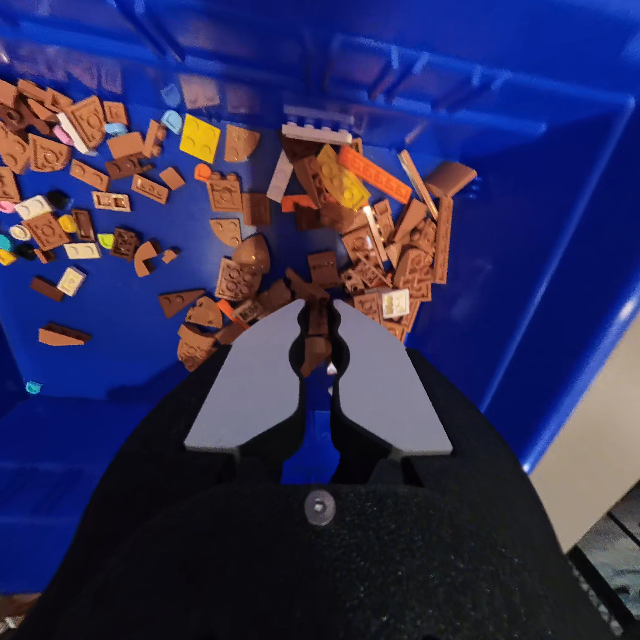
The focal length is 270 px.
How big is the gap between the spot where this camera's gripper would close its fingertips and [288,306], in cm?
3.0

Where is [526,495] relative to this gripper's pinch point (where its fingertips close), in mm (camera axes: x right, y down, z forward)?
(43, 45, -88)

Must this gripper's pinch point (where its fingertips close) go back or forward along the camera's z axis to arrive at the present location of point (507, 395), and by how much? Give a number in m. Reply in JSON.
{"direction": "back", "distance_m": 0.032}

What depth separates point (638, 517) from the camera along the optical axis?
6.008 feet

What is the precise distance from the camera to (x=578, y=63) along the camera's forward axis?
66 mm

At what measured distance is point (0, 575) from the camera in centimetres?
11.6

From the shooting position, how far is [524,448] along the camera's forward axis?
0.343 ft

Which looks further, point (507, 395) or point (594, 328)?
point (507, 395)

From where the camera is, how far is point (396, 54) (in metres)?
0.070

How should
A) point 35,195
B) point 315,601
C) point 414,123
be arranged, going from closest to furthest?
point 315,601 → point 414,123 → point 35,195

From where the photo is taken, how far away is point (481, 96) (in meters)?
0.083

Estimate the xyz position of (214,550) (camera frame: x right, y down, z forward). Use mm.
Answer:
(-17, 38, 44)

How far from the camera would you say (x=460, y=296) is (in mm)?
142

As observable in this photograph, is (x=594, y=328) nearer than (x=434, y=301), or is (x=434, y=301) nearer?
(x=594, y=328)

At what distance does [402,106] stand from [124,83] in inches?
4.28

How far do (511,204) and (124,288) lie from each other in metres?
0.208

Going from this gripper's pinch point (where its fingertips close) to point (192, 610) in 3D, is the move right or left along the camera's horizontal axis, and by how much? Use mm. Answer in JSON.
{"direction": "left", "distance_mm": 18}

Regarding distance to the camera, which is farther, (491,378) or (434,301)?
(434,301)

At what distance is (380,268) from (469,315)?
0.055 meters

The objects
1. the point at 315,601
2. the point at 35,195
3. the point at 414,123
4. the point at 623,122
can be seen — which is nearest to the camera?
the point at 315,601

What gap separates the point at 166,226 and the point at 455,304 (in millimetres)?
166

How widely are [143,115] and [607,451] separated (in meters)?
0.454

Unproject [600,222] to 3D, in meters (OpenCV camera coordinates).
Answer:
(0.088, -0.031, 0.084)

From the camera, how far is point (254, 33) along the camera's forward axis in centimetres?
7.1

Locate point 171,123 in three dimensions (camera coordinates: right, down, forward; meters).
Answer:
(-0.072, -0.096, 0.131)

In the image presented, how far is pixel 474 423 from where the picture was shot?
7.1 centimetres
